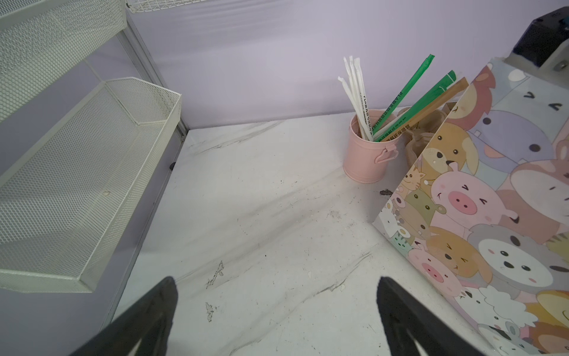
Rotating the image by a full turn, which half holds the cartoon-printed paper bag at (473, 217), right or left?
Right.
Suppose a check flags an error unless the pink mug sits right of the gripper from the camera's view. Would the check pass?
Yes.
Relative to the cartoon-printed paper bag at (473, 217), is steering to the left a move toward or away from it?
Away from.
